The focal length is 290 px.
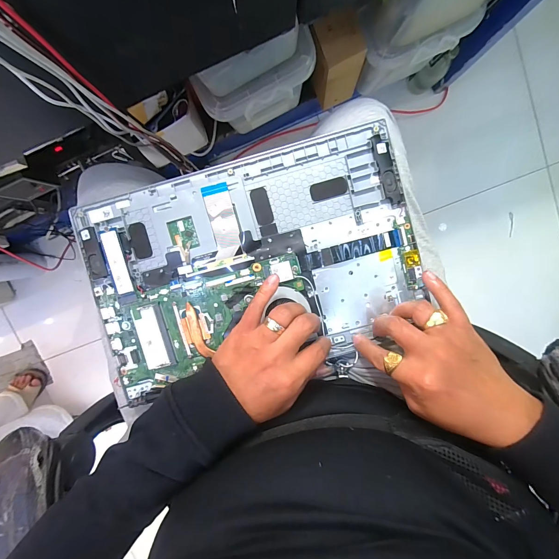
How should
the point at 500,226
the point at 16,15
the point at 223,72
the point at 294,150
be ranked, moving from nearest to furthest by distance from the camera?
the point at 16,15, the point at 294,150, the point at 223,72, the point at 500,226

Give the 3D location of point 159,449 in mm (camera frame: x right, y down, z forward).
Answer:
(-100, 142, 238)

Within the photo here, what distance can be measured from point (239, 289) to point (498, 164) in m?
1.01

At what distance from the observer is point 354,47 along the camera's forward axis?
0.59 m

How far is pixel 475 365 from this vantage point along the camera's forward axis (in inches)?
9.99

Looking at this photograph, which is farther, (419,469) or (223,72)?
(223,72)

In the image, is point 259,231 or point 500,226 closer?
point 259,231

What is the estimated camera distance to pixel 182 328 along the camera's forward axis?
329 millimetres

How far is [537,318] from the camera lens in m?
1.02

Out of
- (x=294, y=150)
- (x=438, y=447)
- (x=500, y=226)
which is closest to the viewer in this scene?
(x=438, y=447)

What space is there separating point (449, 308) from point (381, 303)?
2.84 inches

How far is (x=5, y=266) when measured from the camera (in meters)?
0.85

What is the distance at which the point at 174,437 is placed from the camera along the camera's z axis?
238mm

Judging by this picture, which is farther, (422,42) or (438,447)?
(422,42)

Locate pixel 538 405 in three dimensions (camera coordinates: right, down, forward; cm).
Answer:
(21.8, 10.7, 24.5)

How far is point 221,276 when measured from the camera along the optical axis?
0.33 metres

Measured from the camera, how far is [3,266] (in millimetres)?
846

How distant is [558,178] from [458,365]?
1015mm

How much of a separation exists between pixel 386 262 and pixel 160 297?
0.26m

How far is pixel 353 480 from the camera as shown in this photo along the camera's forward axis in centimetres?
22.5

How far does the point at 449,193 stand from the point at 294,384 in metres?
1.00

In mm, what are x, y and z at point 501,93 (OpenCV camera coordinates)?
(641, -537, 862)

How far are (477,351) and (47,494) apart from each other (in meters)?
0.45
